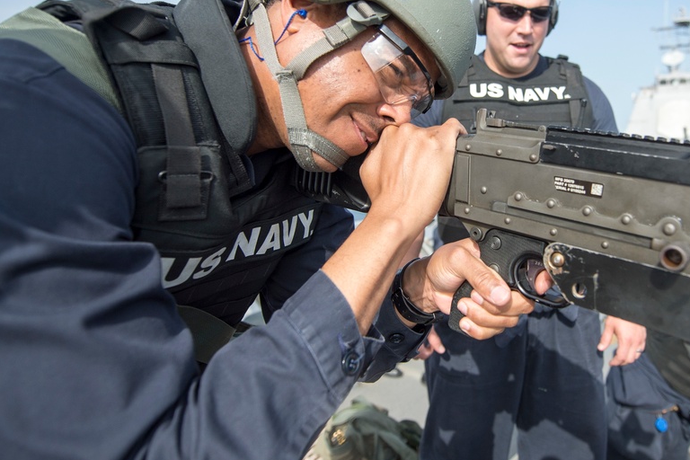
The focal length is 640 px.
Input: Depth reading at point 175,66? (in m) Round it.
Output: 0.63 metres
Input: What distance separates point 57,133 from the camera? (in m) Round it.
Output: 0.50 metres
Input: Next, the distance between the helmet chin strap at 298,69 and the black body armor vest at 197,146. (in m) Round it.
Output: 0.15 metres
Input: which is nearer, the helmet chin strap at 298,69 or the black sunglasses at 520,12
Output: the helmet chin strap
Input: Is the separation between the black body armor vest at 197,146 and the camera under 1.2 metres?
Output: yes
